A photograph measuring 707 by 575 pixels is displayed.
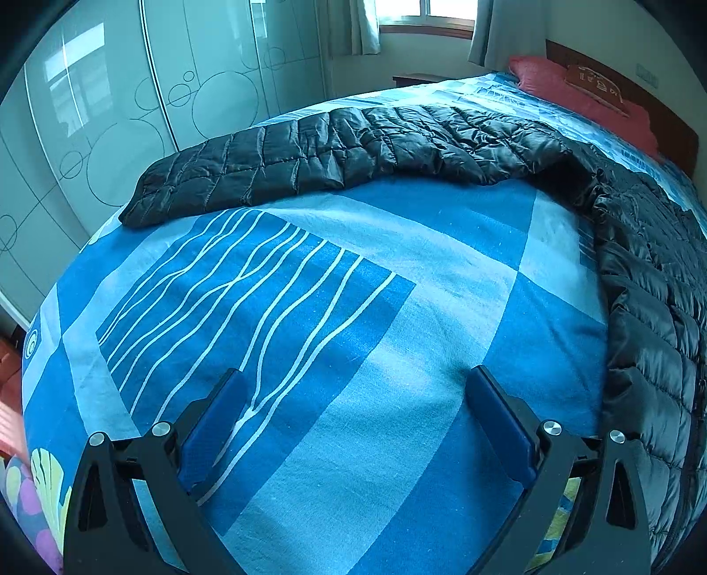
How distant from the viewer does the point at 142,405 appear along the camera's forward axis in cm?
9.0

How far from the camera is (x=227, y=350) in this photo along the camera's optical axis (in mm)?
108

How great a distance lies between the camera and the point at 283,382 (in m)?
0.098

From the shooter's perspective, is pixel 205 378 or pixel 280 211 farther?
pixel 280 211

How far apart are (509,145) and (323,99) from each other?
227.4cm

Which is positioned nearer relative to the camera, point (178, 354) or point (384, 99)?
point (178, 354)

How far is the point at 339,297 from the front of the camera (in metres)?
0.120

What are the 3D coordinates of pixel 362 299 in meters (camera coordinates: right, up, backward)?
(0.003, -0.002, -0.118)

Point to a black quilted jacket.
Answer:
(640, 247)

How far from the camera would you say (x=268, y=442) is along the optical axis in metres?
0.083

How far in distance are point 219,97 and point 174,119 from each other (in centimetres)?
33.0

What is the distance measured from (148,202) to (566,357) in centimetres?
32.4

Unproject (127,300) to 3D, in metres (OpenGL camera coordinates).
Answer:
(-0.154, -0.003, -0.132)

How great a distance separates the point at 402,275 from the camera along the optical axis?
124 millimetres

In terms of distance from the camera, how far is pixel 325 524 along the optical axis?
6.4cm

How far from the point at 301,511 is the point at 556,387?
10.9 cm

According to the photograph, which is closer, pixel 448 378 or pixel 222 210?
pixel 448 378

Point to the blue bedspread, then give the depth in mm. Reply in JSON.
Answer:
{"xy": [353, 309], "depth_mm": 115}

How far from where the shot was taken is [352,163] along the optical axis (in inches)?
7.06
